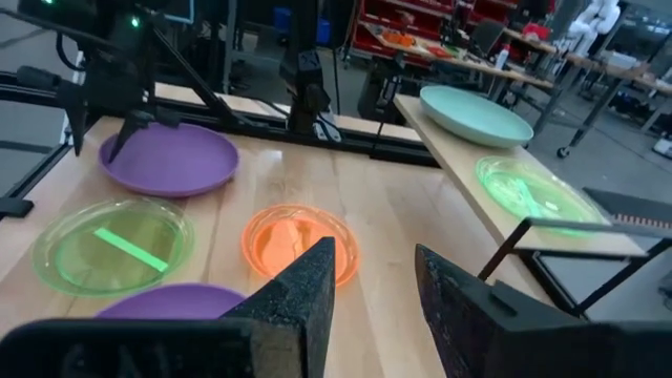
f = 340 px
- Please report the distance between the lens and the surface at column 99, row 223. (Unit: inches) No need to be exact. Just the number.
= 16
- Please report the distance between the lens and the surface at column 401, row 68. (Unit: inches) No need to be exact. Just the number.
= 116
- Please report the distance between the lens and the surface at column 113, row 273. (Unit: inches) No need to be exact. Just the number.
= 14
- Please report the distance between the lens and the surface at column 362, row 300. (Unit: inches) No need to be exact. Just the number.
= 16
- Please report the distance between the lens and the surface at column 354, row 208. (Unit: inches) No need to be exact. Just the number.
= 22
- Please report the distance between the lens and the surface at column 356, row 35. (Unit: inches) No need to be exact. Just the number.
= 145
